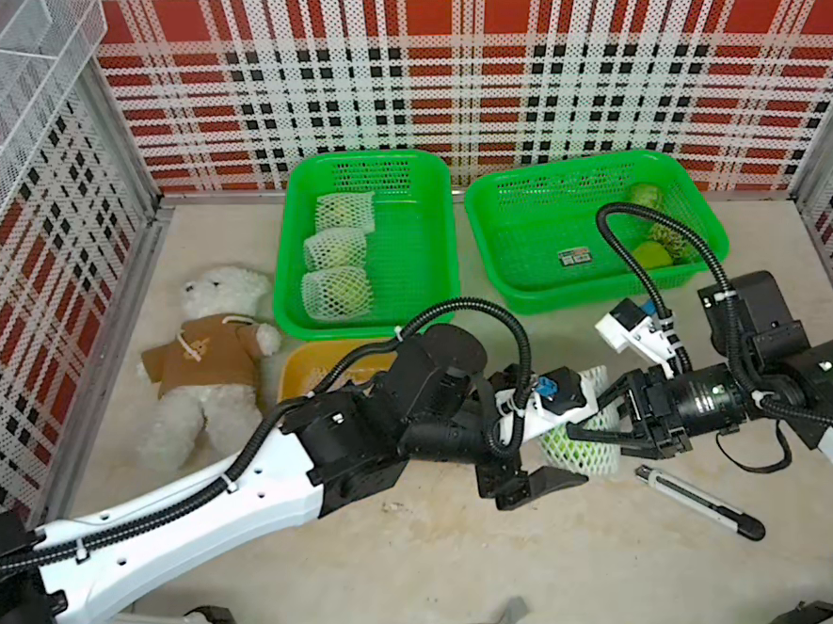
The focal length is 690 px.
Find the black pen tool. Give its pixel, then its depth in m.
(743, 522), 0.860 m
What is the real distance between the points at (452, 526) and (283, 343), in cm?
33.1
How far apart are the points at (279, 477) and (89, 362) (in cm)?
72.8
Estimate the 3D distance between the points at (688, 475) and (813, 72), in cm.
66.3
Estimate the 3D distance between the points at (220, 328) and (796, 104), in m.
0.97
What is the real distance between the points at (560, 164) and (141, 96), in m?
0.72
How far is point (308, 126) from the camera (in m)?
1.18
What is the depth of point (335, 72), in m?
1.09
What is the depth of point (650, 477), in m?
0.90
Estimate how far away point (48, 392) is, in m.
0.97
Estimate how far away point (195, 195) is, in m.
1.27
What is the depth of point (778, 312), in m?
0.59
